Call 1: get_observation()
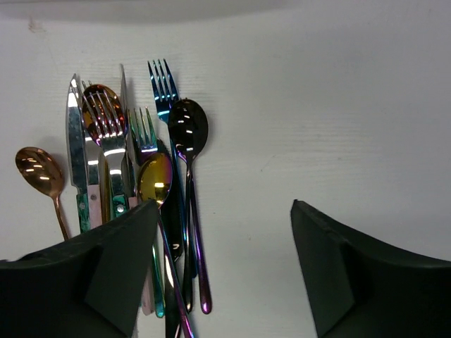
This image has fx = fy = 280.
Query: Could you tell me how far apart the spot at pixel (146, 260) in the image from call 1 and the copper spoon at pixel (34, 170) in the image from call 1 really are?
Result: ~19.9 centimeters.
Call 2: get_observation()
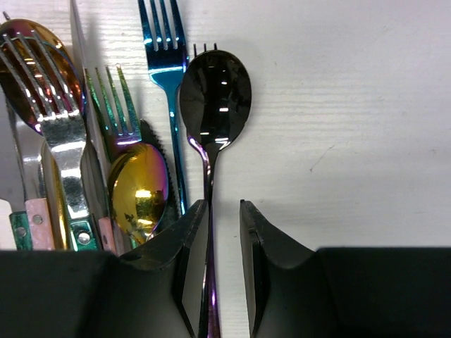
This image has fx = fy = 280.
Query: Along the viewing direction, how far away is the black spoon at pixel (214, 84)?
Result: ~14.8 centimeters.
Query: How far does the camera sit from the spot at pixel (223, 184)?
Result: ~17.1 centimeters.
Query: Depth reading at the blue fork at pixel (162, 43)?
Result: ~15.5 centimeters.
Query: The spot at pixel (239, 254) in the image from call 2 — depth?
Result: ~17.9 centimeters.
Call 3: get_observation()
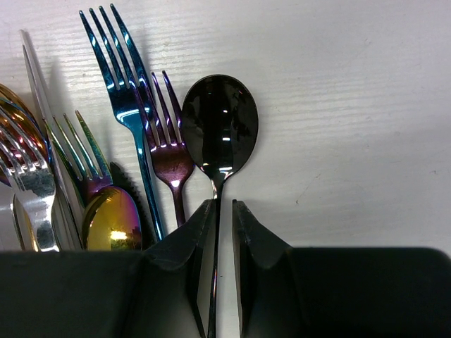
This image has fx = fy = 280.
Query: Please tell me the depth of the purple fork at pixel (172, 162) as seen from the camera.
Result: ~15.2 centimeters.
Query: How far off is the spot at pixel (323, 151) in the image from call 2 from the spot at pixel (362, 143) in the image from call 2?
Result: ~2.4 centimeters.
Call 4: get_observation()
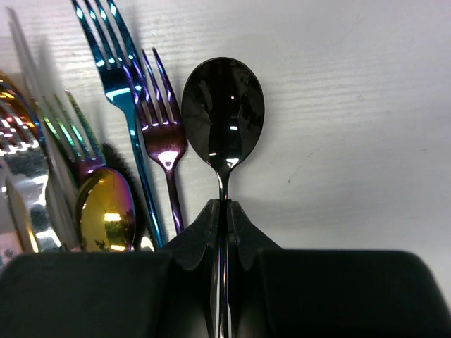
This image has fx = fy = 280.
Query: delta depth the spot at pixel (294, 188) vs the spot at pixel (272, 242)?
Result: ~7.0 centimeters.
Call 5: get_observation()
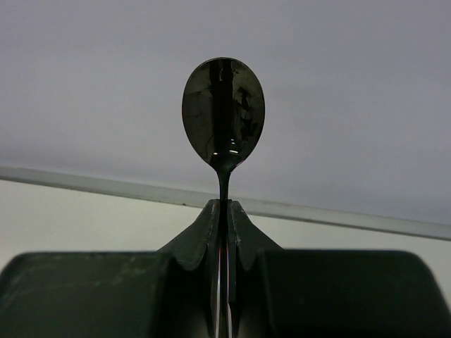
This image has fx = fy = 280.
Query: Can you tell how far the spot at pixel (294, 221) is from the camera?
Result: ~39.3 centimeters.
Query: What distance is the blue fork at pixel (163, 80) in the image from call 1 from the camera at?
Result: ~27.2 centimeters.
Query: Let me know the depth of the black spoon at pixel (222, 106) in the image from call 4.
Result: ~13.2 centimeters.
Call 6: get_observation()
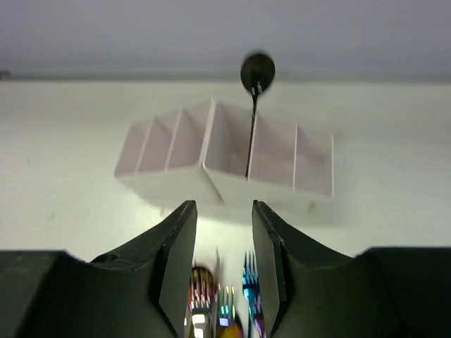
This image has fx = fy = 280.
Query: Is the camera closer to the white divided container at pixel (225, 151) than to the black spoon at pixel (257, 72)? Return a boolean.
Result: False
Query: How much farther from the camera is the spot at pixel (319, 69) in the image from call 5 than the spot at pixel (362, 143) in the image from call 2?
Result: 9.0 centimeters.
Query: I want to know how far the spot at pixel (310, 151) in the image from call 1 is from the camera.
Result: ~26.7 centimeters.
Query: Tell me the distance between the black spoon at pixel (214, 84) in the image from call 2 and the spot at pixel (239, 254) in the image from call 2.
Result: ~10.6 centimeters.
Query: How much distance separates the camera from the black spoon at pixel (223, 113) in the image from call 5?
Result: ~13.3 centimeters.
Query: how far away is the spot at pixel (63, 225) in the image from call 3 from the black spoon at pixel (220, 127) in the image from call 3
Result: ~10.4 centimeters.
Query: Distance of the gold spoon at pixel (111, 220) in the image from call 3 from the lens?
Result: ~15.0 centimeters.
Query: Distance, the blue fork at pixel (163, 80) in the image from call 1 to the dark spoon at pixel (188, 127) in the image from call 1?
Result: ~6.2 centimeters.
